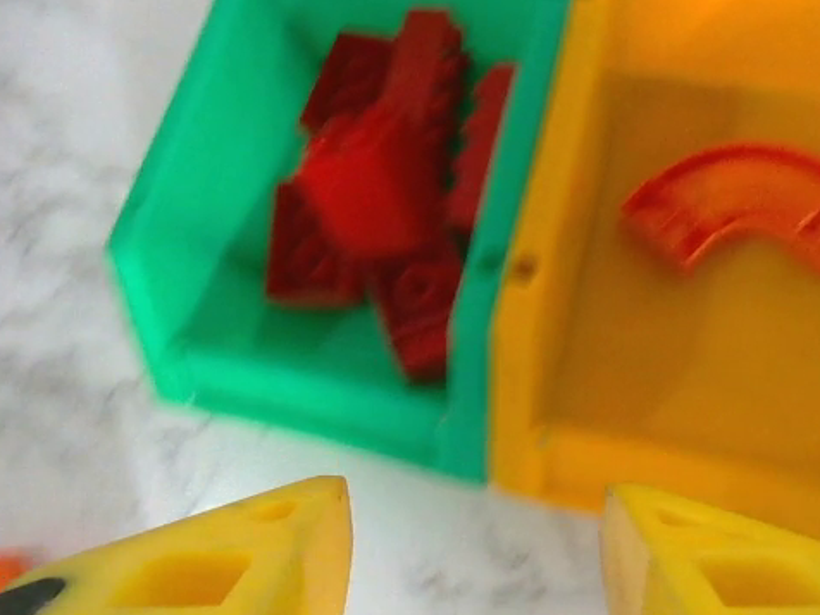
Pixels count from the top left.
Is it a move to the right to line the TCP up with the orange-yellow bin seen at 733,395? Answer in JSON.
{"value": true}

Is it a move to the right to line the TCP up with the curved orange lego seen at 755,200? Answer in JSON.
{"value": true}

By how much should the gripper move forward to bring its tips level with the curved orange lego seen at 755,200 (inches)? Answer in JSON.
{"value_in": 6.0}

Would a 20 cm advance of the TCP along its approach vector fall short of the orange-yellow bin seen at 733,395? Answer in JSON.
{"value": false}

